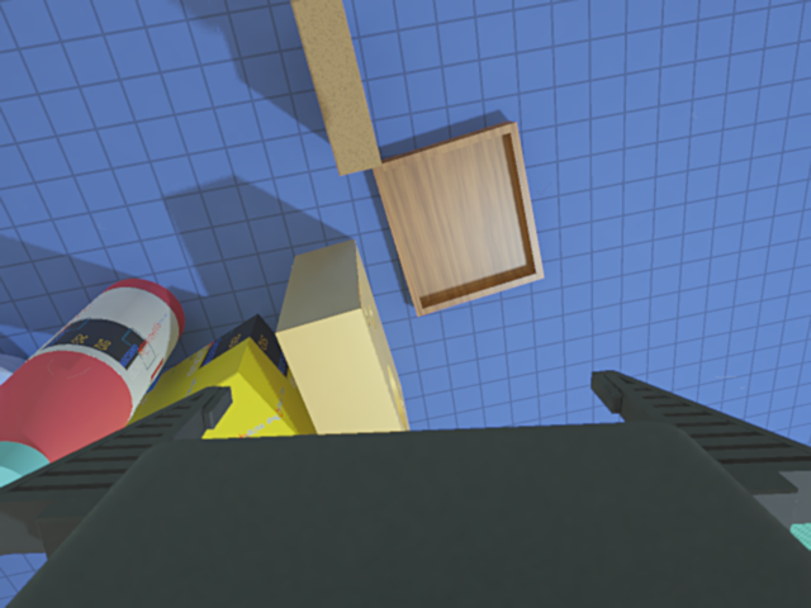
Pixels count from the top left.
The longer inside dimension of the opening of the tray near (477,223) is 9 centimeters.
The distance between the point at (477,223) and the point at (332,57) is 15 centimeters.
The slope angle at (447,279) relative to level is 0 degrees.
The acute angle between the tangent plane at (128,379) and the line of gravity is 0 degrees.
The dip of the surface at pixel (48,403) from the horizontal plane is 66 degrees.
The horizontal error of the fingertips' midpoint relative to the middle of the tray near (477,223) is 6 centimeters.
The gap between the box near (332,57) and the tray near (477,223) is 1 centimeter.
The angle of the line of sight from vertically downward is 25 degrees.
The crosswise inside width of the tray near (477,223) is 8 centimeters.
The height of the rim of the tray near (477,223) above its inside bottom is 1 centimeter.
